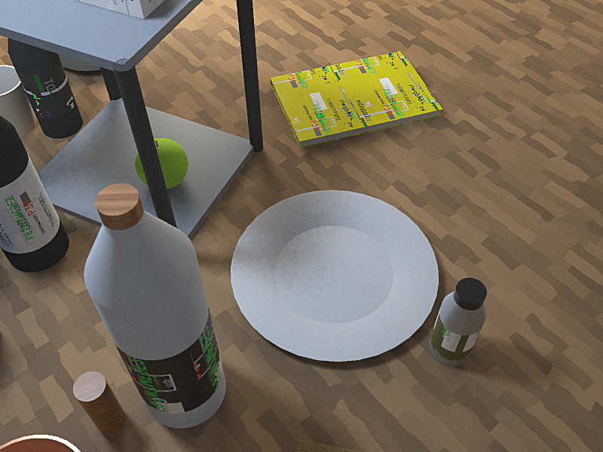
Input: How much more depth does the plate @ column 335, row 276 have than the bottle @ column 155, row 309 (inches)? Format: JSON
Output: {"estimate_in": 11.5}
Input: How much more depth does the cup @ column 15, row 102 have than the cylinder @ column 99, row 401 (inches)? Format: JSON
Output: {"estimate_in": 11.3}
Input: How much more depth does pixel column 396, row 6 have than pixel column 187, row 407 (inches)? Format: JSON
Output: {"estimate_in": 20.8}
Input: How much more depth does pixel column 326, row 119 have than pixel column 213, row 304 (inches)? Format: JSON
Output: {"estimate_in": 7.3}
